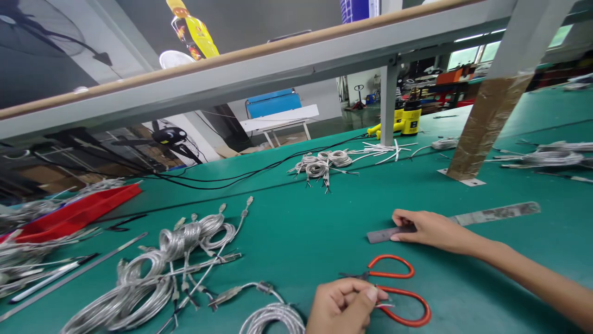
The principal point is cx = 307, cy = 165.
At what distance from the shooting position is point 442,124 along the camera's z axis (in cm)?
84.1

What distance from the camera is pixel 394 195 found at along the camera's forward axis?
1.311 ft

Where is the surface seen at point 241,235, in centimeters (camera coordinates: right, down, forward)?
(-17.4, 24.3, 37.9)

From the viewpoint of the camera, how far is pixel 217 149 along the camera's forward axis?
293.8cm

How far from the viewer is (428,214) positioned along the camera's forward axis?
10.34 inches

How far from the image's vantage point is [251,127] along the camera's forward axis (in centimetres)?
249.0

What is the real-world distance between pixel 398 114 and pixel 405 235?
82.9 cm

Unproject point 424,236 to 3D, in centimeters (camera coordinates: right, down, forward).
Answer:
(19.6, 15.8, 24.3)

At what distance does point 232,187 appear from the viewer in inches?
25.55

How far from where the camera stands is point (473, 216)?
0.293 metres

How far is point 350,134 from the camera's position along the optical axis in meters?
1.005

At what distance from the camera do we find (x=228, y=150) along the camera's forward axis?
3053 millimetres

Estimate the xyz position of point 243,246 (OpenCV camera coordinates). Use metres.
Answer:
(-0.156, 0.256, 0.349)
